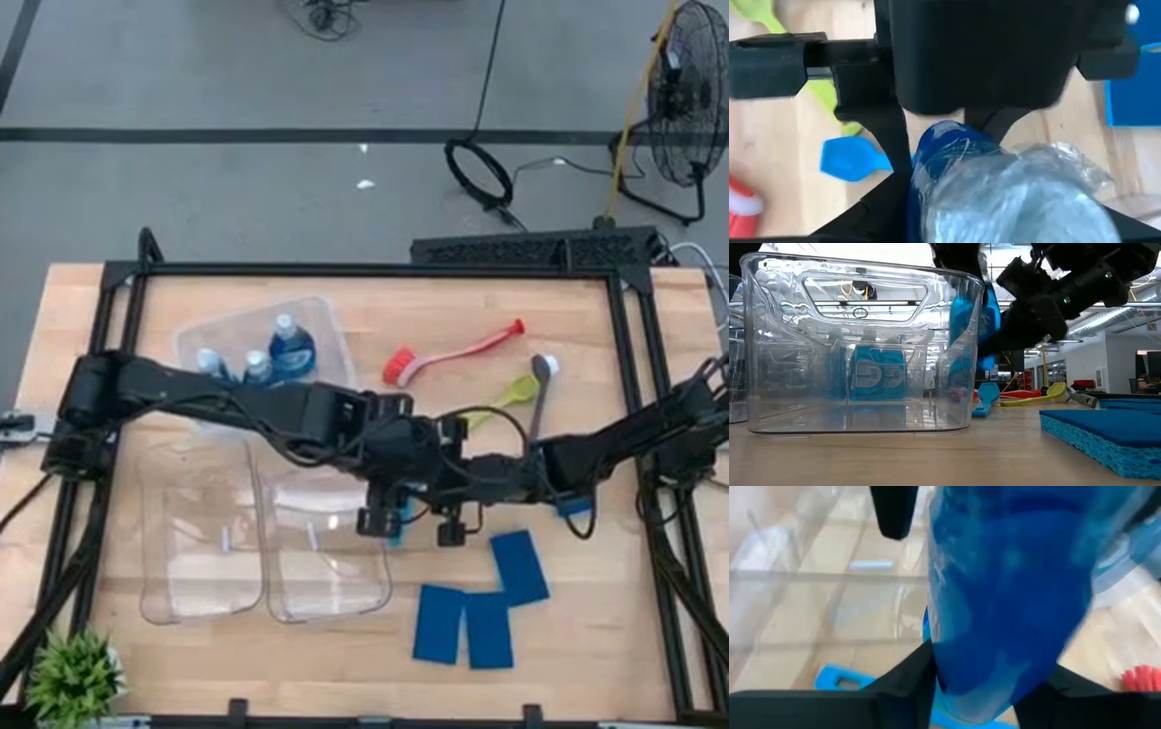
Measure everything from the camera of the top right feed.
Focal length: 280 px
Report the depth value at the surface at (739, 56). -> around 10.1 cm
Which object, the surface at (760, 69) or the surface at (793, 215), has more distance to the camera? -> the surface at (793, 215)
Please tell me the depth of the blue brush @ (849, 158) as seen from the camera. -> around 24.4 cm
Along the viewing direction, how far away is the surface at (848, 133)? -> around 25.1 cm
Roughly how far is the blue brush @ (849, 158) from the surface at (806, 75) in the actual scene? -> around 14.8 cm
